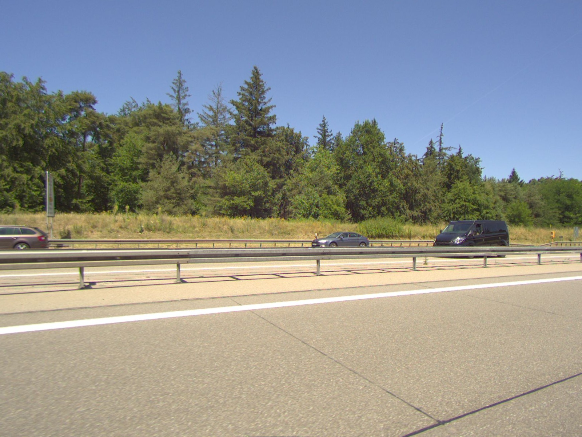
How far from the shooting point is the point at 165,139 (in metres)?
44.4

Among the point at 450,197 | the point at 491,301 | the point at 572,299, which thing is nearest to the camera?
the point at 491,301

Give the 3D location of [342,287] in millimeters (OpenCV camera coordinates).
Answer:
(1142, 1474, 7978)

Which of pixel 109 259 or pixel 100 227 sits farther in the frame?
pixel 100 227

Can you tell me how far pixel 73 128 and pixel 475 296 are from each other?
4548cm

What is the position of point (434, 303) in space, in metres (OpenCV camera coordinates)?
(2.67, 1.52, 6.74)

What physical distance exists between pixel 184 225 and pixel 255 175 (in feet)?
49.8

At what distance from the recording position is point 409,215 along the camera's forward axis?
55.6 m

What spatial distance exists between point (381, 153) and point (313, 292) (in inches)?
2119

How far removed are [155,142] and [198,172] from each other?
1199cm

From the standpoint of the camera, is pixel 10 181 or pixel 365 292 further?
pixel 10 181

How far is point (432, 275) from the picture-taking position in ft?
33.4

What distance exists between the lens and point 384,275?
9.91m

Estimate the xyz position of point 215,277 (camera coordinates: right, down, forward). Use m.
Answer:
(-1.89, 1.41, 8.86)

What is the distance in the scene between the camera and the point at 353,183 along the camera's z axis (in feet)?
185

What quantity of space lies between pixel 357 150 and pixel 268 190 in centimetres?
2210

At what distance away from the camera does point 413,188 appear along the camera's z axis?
6008cm

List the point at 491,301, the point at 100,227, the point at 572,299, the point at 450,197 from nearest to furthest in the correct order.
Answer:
the point at 491,301 → the point at 572,299 → the point at 100,227 → the point at 450,197

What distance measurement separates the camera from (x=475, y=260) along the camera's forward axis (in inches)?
615

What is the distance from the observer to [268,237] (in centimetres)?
2947

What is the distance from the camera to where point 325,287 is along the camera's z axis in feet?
25.7

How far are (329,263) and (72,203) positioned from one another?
33974mm

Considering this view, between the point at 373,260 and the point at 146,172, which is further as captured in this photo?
the point at 146,172
